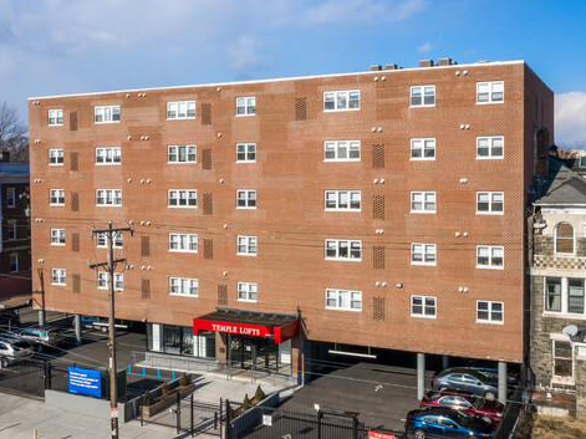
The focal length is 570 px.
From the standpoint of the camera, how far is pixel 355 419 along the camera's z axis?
23889 millimetres

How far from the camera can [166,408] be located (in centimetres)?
3218

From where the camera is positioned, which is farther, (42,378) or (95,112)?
(95,112)

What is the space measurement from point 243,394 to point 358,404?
691 centimetres

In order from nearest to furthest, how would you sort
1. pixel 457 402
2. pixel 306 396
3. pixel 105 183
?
pixel 457 402 < pixel 306 396 < pixel 105 183

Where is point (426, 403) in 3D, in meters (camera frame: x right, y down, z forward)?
(6.87, 9.49, 29.57)

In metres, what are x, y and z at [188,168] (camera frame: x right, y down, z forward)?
(-7.31, -3.58, 40.45)

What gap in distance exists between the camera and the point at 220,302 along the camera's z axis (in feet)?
130

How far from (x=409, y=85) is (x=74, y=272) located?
29008 millimetres

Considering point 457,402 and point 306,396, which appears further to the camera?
point 306,396

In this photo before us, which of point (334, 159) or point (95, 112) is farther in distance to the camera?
point (95, 112)

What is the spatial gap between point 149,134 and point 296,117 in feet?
38.1

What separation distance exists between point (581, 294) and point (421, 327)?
9238mm

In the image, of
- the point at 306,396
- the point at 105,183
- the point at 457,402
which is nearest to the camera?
the point at 457,402

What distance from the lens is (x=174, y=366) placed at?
134 ft

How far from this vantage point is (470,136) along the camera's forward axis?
106ft

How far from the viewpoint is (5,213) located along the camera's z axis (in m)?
63.2

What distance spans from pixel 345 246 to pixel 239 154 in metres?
9.64

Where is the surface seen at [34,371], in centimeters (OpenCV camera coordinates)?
(-1626, 954, 3684)

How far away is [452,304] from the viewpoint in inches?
1295

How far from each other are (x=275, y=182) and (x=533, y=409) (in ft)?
66.1

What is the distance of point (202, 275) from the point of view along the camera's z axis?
132ft

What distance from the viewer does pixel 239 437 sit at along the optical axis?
28263 mm
